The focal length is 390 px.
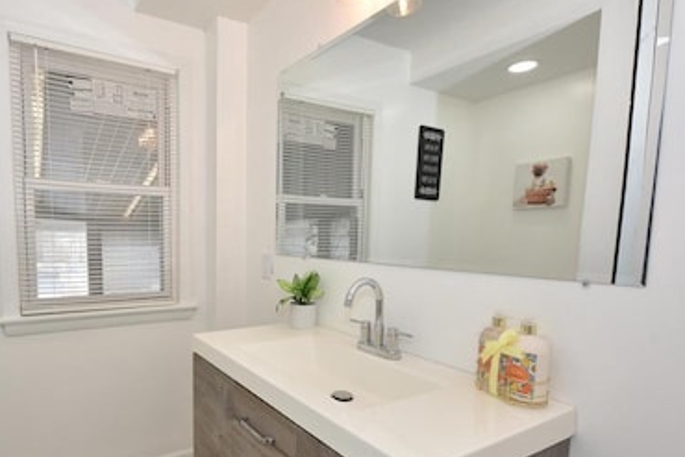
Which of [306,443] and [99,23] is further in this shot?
[99,23]

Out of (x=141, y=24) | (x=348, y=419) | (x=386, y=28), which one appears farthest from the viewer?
(x=141, y=24)

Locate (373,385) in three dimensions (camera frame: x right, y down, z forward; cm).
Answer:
(7, 47, 119)

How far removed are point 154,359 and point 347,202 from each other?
49.1 inches

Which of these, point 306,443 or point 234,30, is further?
point 234,30

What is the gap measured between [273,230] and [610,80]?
123 cm

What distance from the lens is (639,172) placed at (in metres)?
0.92

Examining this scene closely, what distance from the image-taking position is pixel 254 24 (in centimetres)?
197

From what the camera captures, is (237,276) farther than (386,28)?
Yes

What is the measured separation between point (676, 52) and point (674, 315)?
460mm

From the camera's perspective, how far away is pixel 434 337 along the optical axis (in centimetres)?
120

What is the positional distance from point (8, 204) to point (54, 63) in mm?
643

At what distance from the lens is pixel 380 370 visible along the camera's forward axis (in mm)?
1176

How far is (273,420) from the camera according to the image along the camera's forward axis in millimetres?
897

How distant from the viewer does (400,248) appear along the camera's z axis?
1.34m

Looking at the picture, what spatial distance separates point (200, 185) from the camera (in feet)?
6.44

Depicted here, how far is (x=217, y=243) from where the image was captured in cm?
189

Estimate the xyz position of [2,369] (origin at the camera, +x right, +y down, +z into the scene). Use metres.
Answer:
(-1.46, 0.60, 1.33)

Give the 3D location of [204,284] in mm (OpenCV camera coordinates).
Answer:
(-762, 302, 1973)

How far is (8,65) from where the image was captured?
1383 mm

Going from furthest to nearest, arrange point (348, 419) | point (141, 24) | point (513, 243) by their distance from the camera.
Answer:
point (141, 24), point (513, 243), point (348, 419)

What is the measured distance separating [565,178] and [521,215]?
0.11 m

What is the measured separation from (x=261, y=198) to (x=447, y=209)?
0.94 metres
